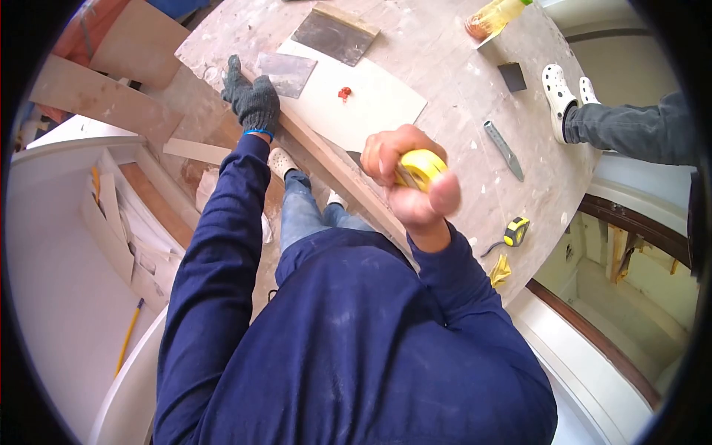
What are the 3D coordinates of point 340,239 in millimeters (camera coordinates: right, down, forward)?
(-38, 32, 505)

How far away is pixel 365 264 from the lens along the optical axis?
1.089ft

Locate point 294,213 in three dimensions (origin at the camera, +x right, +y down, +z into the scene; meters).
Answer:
(-0.198, -0.033, 0.698)

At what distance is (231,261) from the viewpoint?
0.233 metres

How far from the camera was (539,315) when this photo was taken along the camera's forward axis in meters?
0.858

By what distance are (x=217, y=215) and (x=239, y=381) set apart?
193 mm

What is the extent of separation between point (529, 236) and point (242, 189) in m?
0.745

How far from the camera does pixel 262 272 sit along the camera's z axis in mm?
1196

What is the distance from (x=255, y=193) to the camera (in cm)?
28.7

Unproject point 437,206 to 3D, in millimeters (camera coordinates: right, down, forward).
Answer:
(56, -13, 152)

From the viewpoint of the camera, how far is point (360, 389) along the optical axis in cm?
14.8

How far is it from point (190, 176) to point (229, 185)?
1.238m

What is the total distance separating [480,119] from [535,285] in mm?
1101

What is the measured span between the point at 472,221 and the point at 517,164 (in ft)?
0.662

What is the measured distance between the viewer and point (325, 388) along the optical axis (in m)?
0.147

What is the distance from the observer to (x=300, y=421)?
0.367ft

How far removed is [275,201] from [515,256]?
117.6 cm

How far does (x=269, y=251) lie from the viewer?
1.232 m
